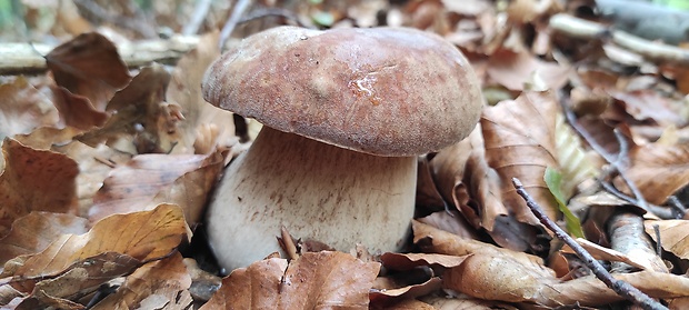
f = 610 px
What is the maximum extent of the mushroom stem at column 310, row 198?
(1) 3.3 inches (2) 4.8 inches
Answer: 1
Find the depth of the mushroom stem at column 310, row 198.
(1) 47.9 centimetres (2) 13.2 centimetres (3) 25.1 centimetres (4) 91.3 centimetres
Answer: 3
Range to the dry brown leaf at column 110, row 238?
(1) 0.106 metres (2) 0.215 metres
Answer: 2
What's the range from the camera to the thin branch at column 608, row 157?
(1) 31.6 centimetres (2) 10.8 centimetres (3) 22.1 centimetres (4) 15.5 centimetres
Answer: 1
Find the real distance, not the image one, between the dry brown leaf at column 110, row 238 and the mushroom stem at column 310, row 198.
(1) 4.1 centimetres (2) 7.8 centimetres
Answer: 2
